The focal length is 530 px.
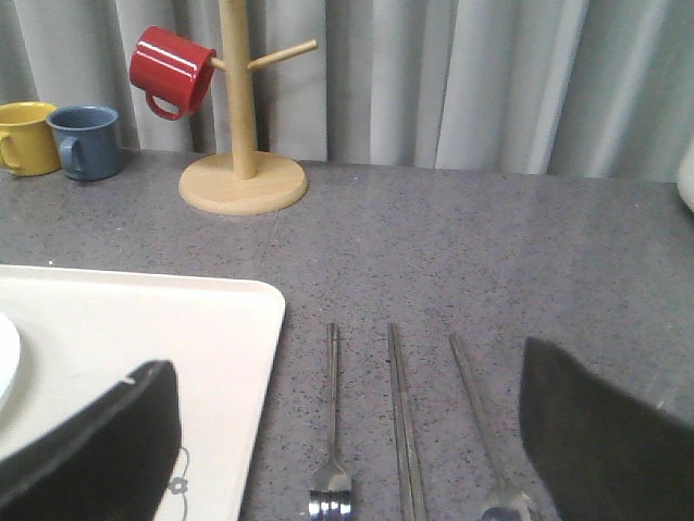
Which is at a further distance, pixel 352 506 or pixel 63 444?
pixel 352 506

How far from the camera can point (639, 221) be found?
1.979ft

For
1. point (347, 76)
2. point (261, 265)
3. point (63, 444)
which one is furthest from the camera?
point (347, 76)

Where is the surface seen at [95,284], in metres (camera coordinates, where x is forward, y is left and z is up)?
(0.465, 0.217, -0.021)

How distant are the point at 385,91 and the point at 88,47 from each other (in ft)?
1.214

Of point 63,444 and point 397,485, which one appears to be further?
point 397,485

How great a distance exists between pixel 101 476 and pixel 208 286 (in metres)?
0.388

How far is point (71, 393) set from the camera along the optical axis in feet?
1.201

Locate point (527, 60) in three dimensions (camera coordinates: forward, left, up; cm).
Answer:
(63.2, -21.2, 23.6)

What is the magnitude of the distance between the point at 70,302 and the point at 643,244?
55.2 cm

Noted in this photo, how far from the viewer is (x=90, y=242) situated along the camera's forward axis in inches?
20.64

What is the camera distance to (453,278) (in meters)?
0.502

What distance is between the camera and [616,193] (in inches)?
25.95

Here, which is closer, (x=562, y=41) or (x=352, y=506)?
(x=352, y=506)

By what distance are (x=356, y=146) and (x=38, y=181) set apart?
1.261ft

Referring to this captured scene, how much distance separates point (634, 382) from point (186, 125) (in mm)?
585

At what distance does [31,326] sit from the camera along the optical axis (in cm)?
41.7

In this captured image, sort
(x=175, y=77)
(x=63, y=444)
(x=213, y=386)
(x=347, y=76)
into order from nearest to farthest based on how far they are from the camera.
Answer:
(x=63, y=444)
(x=213, y=386)
(x=175, y=77)
(x=347, y=76)

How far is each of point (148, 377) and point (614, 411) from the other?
0.268 feet

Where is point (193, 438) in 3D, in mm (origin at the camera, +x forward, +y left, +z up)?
(347, 99, -114)

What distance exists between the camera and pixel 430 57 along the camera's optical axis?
63.9cm

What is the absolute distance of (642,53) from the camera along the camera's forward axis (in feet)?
2.033

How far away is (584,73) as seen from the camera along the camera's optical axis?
64.4 cm
